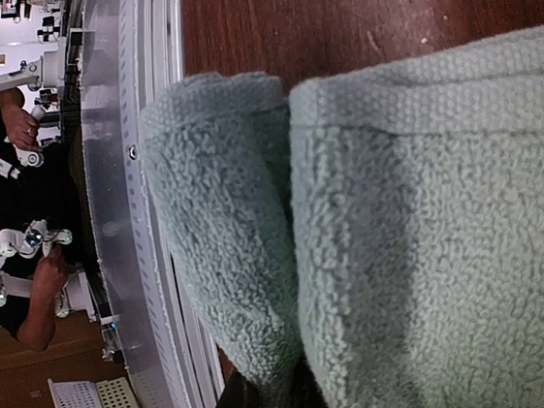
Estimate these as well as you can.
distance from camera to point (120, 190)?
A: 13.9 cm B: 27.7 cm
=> B
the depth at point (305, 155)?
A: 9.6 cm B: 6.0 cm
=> B
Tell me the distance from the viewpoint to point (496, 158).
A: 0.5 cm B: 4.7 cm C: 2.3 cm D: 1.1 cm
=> B
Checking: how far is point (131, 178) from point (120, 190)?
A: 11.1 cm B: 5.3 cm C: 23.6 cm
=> B
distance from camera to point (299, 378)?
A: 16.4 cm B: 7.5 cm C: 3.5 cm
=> B
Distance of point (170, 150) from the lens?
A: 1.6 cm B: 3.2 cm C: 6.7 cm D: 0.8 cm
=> C
